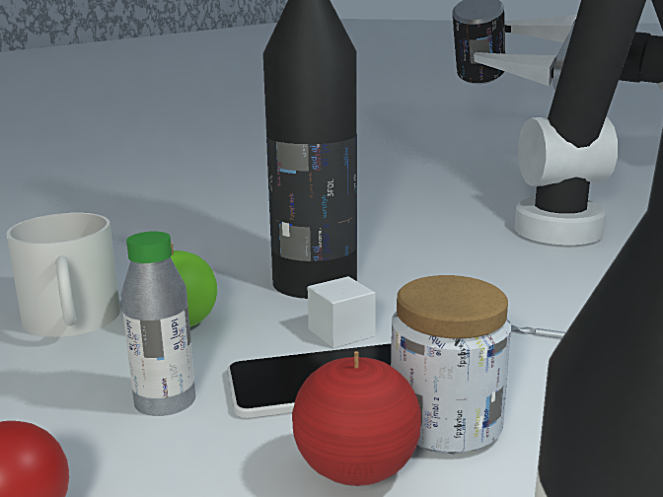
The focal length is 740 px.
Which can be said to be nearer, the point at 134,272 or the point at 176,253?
the point at 134,272

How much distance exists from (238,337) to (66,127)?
3.672 feet

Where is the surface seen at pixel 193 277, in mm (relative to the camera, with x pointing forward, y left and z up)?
(644, 120, -25)

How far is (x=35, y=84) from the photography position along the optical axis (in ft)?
7.491

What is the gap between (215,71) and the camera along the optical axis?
2.534m

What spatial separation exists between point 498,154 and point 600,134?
0.474 metres

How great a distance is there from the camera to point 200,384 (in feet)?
1.911

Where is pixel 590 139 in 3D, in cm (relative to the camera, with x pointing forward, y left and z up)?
(83.0, -28.9, 12.2)

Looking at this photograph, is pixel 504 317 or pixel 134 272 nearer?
pixel 504 317

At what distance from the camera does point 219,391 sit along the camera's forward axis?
571 millimetres

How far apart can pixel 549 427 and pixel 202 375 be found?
0.412m

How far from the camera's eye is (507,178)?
1155 mm

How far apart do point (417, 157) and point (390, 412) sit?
0.911 m

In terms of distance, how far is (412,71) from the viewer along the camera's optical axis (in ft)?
8.069

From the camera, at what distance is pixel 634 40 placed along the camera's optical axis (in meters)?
0.989

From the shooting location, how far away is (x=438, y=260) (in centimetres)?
82.8

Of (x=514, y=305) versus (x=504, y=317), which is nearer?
(x=504, y=317)
